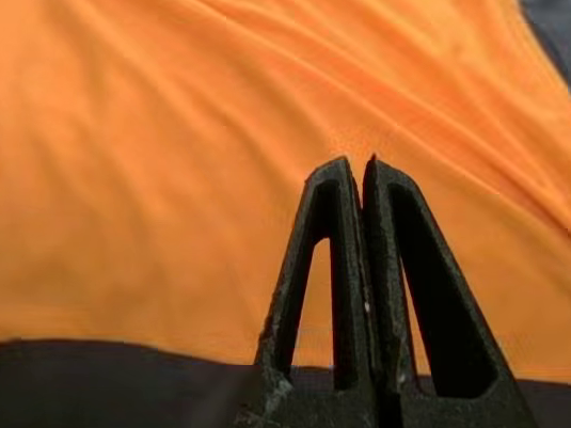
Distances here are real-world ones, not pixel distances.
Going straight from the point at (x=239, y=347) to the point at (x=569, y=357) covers 16.6 centimetres.
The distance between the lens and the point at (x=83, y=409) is 41.0 centimetres.
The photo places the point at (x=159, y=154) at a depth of 38.4 centimetres.
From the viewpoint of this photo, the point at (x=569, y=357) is 33.4 centimetres away.
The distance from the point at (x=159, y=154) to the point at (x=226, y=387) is 13.4 centimetres.
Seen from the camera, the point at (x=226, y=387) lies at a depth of 37.7 centimetres.
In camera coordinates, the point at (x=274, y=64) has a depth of 40.5 centimetres.
